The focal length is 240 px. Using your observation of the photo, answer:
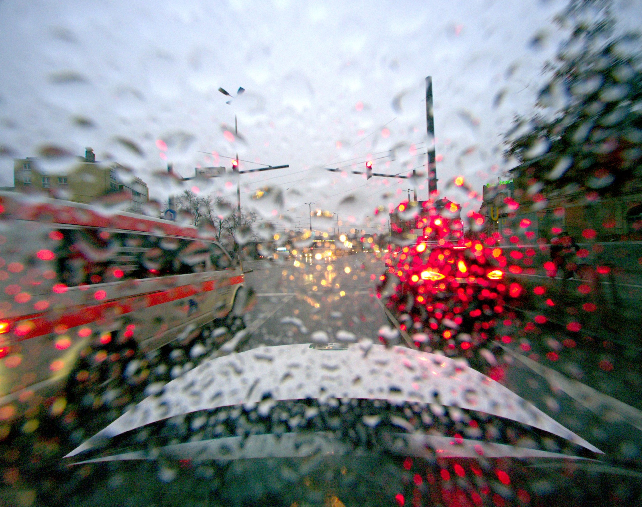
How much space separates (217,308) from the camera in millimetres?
4841

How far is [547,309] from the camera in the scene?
18.3ft

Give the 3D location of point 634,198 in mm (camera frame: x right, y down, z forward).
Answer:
(27829, -4768, 21631)

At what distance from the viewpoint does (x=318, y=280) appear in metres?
60.2

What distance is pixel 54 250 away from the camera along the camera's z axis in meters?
2.25

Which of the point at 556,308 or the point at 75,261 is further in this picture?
the point at 556,308

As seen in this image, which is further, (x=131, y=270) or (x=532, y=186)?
(x=532, y=186)

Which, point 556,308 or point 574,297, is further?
point 574,297

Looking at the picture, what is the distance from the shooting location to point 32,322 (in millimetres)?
1939

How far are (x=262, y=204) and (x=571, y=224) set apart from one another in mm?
32749

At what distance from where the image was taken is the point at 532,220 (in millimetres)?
21624

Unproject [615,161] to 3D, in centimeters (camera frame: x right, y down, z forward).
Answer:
(491, -151, 407)

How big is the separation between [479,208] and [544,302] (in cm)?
707

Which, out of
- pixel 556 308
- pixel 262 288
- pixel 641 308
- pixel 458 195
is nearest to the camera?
pixel 641 308

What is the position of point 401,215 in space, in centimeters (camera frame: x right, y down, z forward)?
(427, -202, 1357)

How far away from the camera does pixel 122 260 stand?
2.66 meters

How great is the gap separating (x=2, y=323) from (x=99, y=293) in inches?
26.2

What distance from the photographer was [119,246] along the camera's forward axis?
8.69 ft

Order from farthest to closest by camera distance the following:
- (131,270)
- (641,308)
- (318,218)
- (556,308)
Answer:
(318,218), (556,308), (641,308), (131,270)

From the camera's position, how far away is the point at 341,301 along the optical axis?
24.8ft

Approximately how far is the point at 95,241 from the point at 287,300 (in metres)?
5.63

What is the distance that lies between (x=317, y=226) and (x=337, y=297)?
52.8m

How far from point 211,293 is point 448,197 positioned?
12266mm
